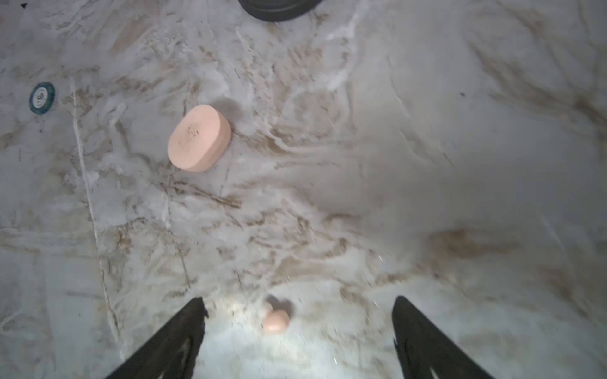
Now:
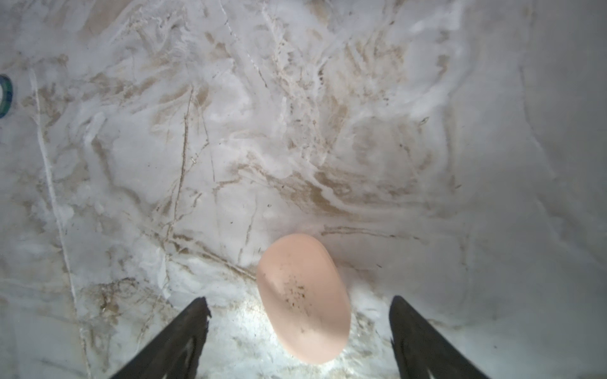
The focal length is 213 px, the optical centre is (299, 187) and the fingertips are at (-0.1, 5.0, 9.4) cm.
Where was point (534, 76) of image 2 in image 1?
[396, 61]
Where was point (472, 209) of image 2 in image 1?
[364, 142]
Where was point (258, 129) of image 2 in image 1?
[233, 105]
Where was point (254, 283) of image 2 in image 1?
[230, 207]
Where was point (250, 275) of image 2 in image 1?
[228, 202]
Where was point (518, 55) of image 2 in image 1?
[386, 50]
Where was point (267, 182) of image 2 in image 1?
[239, 138]
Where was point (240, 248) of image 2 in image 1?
[221, 184]
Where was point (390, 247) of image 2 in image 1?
[317, 171]
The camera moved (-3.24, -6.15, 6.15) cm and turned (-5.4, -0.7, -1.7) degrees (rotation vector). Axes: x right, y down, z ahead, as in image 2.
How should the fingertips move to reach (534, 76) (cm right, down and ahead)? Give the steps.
In image 1: (396, 61)
Lens distortion: small
With the camera's turn undone = (396, 61) rotated by (5.4, 0.7, 1.7) degrees = (410, 35)
Shift in x = 410 - 534 = -124 px
Pixels from centre = 410 - 299 = 111 px
Depth = (focal length * move right - pixels from centre * move ahead) / shift = (213 * (-3.24) - 111 * 6.15) / (-124) = (-690.12 - 682.65) / (-124) = -1372.77 / (-124) = 11.1 cm
Right of the camera ~ 12.3 cm
Down from the camera ~ -5.4 cm
From the fingertips = (right, down, depth) - fingertips = (12.3, -5.4, 11.1) - (-0.1, 5.0, 9.4) = (12.4, -10.4, 1.7) cm
Would closing now pinch that exact spot? no
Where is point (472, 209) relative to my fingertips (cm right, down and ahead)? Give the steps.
In image 1: (364, 142)
Lens distortion: small
With the camera's turn undone = (364, 142) rotated by (5.4, 0.7, 1.7) degrees = (370, 122)
Shift in x = 370 - 472 = -102 px
Pixels from centre = 370 - 299 = 71 px
Depth = (focal length * move right - pixels from centre * move ahead) / shift = (213 * (-3.24) - 71 * 6.15) / (-102) = (-690.12 - 436.65) / (-102) = -1126.77 / (-102) = 11.0 cm
Right of the camera = (x - centre x) * depth / focal length = (472 - 299) * 11.0 / 213 = 8.9 cm
Down from the camera = (y - centre y) * depth / focal length = (209 - 187) * 11.0 / 213 = 1.1 cm
From the fingertips = (right, down, depth) - fingertips = (8.9, 1.1, 11.0) - (-0.1, 5.0, 9.4) = (9.0, -3.9, 1.6) cm
Would closing now pinch that exact spot? no
